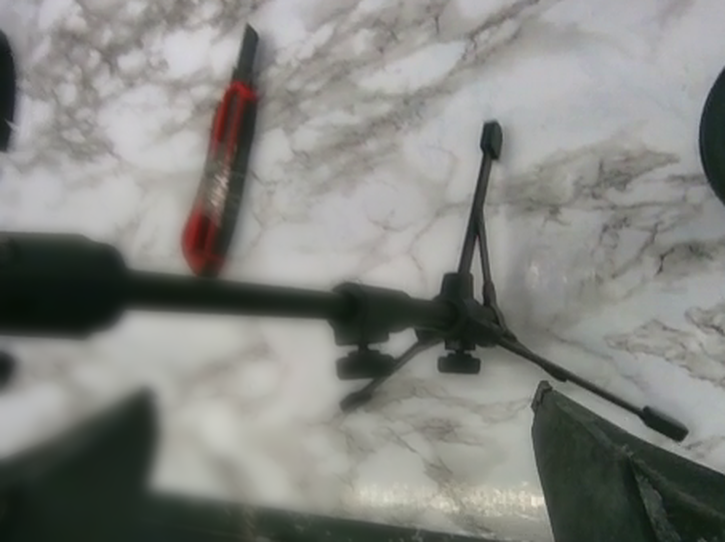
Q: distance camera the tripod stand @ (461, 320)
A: 30.5 centimeters
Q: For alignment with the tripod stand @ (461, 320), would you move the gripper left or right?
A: right
